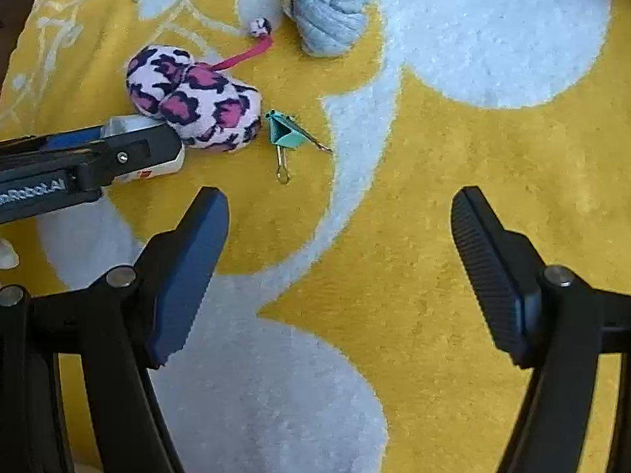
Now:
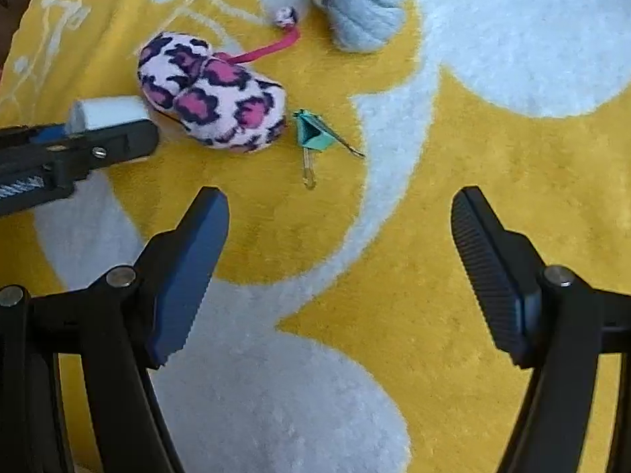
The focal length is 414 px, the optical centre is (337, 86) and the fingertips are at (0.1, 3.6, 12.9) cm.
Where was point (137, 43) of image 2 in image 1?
[126, 57]
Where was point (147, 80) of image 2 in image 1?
[135, 87]
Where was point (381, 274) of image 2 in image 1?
[352, 261]
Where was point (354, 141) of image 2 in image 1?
[324, 138]
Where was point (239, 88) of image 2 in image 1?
[217, 91]
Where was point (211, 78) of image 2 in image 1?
[192, 82]
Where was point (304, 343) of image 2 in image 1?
[284, 329]
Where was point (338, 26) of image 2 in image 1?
[305, 33]
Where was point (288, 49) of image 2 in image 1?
[262, 56]
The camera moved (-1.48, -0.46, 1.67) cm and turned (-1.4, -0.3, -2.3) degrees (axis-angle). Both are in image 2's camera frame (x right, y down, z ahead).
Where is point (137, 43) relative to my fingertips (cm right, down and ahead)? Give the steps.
In image 1: (126, 57)
Lens distortion: too large to triangulate
Estimated depth ~ 27.4 cm
Right of the camera ~ -14.5 cm
Down from the camera ~ -3.1 cm
Offset = (right, down, depth) - fingertips = (-14.5, -3.1, 27.4) - (0.1, 3.6, 12.9) = (-14.6, -6.7, 14.5) cm
Would the fingertips close on that exact spot? no
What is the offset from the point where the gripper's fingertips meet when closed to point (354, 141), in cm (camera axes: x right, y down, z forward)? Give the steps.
In image 1: (324, 138)
Lens distortion: small
Without the rotation = (324, 138) rotated by (1.4, 0.3, 2.3) degrees = (324, 127)
Parallax in x = 324 - 354 = -30 px
Pixels from centre = 324 - 337 = -13 px
Depth = (focal length * move right - pixels from centre * move ahead) / parallax = (414 * (-1.48) - (-13) * 1.67) / (-30) = (-612.72 - (-21.71)) / (-30) = -591.01 / (-30) = 19.7 cm
Right of the camera = (x - centre x) * depth / focal length = (354 - 337) * 19.7 / 414 = 0.8 cm
Down from the camera = (y - centre y) * depth / focal length = (141 - 86) * 19.7 / 414 = 2.6 cm
Offset = (right, down, depth) - fingertips = (0.8, 2.6, 19.7) - (0.1, 3.6, 12.9) = (0.7, -1.0, 6.8) cm
Would the fingertips close on that exact spot? no
